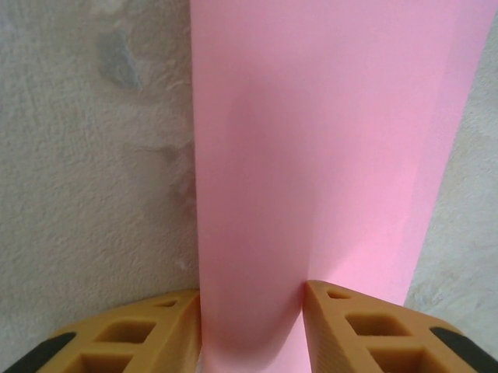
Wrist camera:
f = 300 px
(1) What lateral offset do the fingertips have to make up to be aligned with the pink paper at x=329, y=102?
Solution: The side-to-side move that centers the gripper on the pink paper at x=329, y=102 is 21 millimeters to the right.
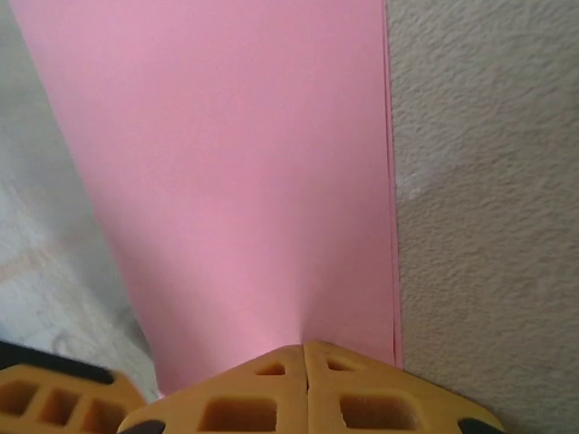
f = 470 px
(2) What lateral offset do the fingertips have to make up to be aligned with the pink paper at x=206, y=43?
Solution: The side-to-side move that centers the gripper on the pink paper at x=206, y=43 is 17 millimeters to the left.
